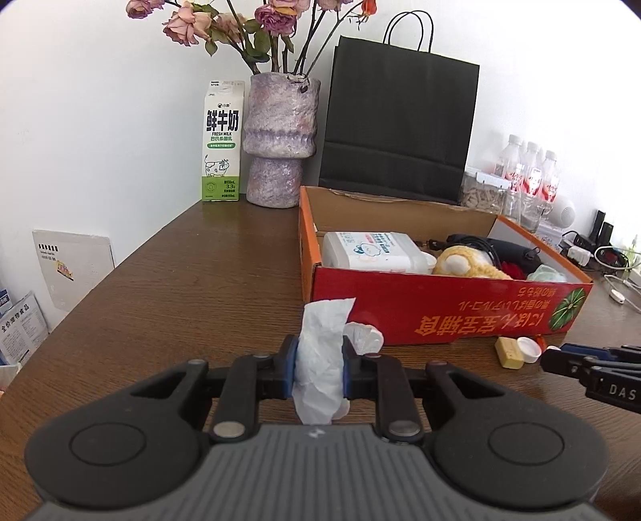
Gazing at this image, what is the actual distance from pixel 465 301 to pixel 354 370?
6.38 inches

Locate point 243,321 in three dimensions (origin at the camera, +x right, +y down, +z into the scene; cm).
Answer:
(-6.4, 4.6, 25.2)

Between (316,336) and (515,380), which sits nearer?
(316,336)

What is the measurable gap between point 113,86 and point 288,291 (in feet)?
2.320

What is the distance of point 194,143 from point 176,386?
640 mm

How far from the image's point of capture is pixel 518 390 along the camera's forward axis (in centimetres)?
19.6

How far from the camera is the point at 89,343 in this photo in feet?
0.627

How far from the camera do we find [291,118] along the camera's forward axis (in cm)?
45.1

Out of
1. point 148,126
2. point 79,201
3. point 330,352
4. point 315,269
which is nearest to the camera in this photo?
point 330,352

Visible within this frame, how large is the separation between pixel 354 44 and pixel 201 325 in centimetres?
49.0

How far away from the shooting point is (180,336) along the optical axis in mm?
223

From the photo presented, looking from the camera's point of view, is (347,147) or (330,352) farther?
(347,147)

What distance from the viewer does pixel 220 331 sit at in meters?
0.236

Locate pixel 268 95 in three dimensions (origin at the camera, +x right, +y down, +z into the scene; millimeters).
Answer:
(-81, -287, 431)

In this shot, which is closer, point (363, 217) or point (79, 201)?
point (363, 217)

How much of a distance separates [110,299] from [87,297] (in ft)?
0.108

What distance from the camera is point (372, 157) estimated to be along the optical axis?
488 millimetres

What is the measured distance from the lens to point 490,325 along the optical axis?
0.240 meters

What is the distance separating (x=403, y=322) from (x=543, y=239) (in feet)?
1.666

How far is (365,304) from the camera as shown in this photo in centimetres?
21.4

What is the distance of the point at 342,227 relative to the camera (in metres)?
0.430

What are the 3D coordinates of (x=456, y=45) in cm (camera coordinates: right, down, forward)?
(29.9, -47.9, 45.7)

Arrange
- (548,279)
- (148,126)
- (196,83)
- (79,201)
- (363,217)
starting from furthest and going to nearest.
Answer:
(79,201) → (148,126) → (196,83) → (363,217) → (548,279)
